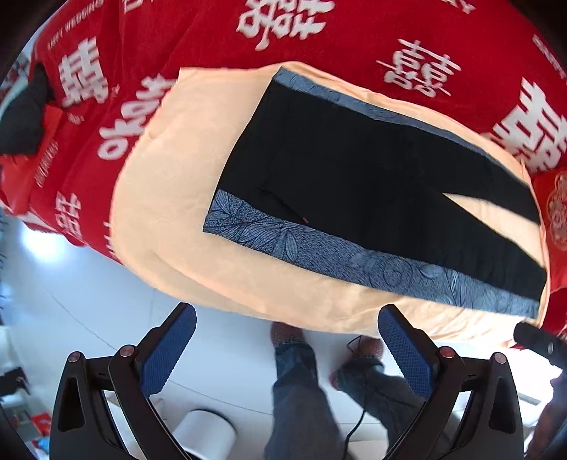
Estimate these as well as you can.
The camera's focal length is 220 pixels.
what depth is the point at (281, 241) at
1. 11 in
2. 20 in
1

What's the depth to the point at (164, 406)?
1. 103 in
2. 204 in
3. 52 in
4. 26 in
4

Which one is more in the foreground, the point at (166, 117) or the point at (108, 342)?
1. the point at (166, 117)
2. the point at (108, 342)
1

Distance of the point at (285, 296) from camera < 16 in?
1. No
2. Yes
2

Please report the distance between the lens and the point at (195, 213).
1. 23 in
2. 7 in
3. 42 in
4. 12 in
4

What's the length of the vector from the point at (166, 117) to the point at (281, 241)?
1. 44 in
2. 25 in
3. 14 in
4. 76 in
3

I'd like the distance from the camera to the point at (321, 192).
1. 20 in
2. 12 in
2

